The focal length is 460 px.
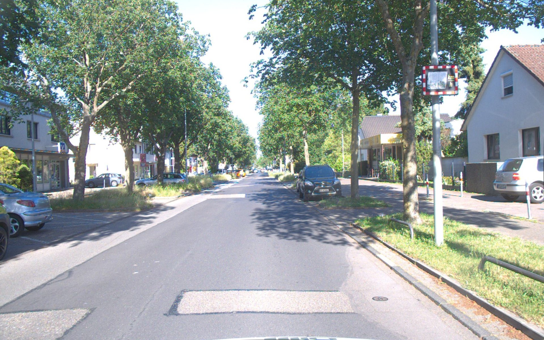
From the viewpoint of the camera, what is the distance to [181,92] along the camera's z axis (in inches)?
1120

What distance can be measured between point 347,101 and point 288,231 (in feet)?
81.8

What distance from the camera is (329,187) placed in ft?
69.7

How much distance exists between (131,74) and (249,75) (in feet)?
20.9

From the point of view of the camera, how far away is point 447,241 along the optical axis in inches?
314

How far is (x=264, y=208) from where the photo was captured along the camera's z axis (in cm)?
1753

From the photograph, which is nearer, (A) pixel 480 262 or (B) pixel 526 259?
(A) pixel 480 262

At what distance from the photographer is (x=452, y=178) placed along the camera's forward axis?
25757 millimetres

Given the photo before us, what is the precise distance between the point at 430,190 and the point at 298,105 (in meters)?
17.5

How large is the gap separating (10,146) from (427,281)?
33889mm

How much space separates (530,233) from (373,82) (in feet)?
31.1

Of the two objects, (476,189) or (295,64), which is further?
(476,189)

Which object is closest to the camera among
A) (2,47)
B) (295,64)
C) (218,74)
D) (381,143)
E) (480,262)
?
(480,262)

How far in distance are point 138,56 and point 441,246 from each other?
15208 mm

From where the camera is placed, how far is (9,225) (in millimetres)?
9103

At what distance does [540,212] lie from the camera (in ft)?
39.9

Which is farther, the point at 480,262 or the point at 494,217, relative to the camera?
the point at 494,217

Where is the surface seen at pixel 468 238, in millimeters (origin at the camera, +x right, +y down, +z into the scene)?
(3549, 1262, 8436)

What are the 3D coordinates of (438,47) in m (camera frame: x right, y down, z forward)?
(2.79, -1.96, 7.87)

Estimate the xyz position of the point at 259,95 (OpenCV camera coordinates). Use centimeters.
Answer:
(-135, -563, 3770)

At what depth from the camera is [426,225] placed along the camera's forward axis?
1013 cm

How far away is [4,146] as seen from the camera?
2717 centimetres

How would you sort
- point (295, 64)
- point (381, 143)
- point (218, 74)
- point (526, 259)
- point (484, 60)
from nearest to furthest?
point (526, 259) → point (295, 64) → point (484, 60) → point (381, 143) → point (218, 74)
